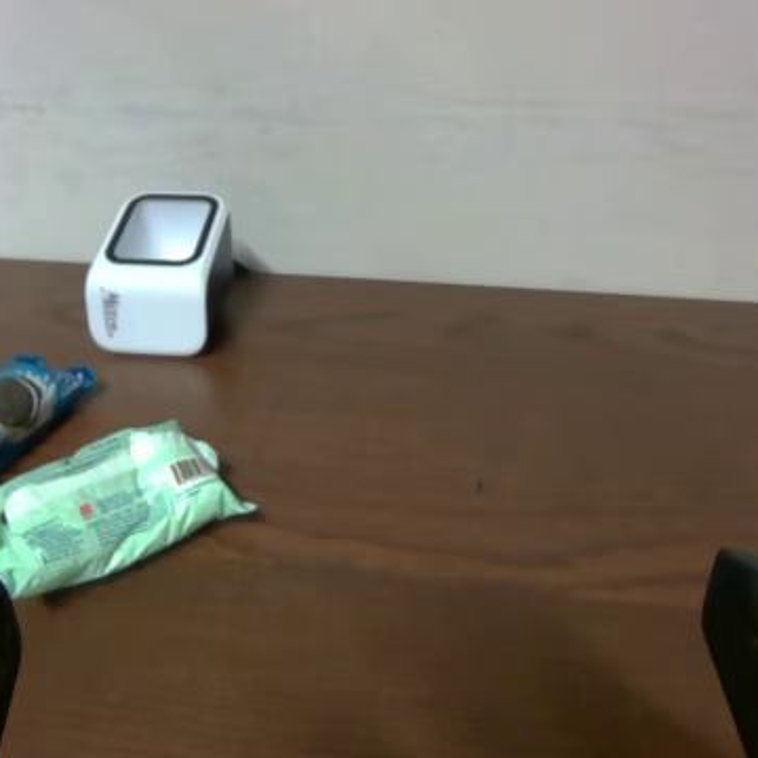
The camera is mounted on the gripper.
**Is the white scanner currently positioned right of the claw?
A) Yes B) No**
B

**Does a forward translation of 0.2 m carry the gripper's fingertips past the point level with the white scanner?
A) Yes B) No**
B

